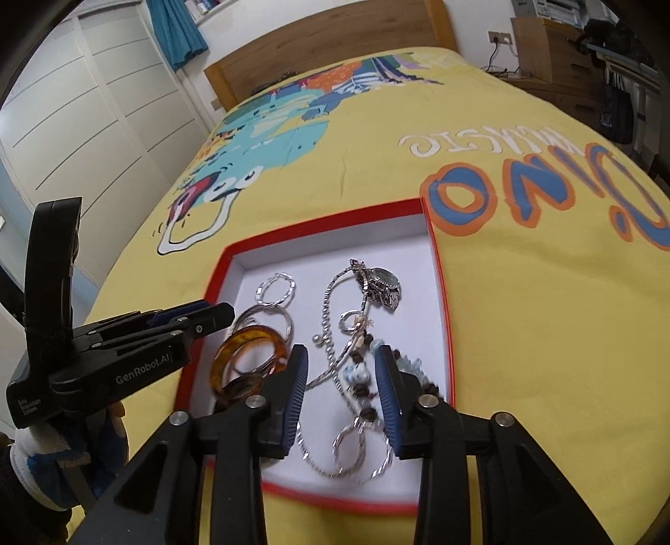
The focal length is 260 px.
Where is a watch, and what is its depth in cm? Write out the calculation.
Location: (382, 282)
Endpoints: (367, 294), (381, 267)
Size in the image = √((381 − 367)² + (294 − 267)²) = 30 px
Real size ≈ 2.4 cm
Depth = focal length × real size ÷ size in the image = 260 × 2.4 ÷ 30 = 20.8 cm
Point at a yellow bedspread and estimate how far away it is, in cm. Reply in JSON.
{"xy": [552, 231], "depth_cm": 16.5}
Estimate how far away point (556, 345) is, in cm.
12.2
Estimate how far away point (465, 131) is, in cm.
31.5
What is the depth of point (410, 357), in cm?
15.7
